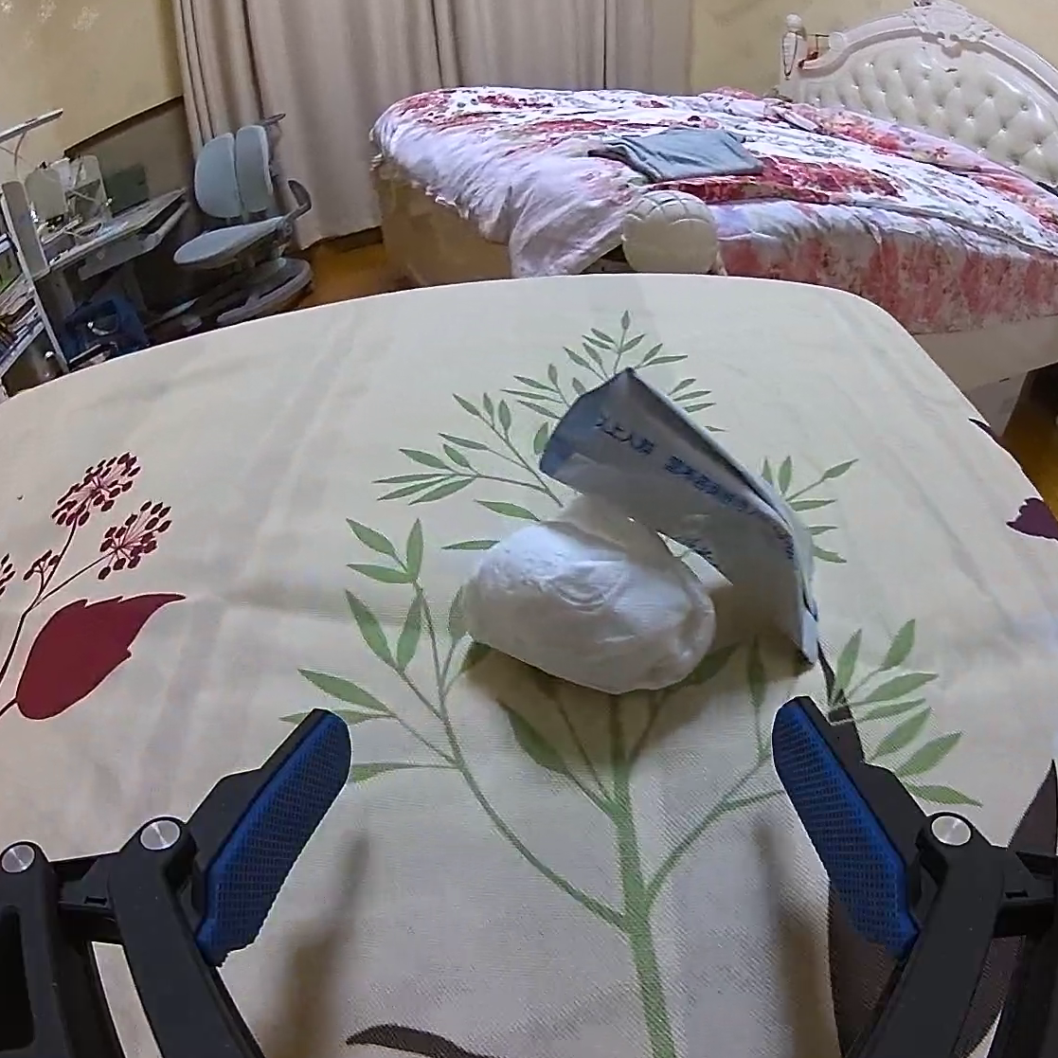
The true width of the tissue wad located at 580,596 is 5 cm.
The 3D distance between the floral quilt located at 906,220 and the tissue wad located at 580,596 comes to 86 cm.
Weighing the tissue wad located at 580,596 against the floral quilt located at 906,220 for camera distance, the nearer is the tissue wad.
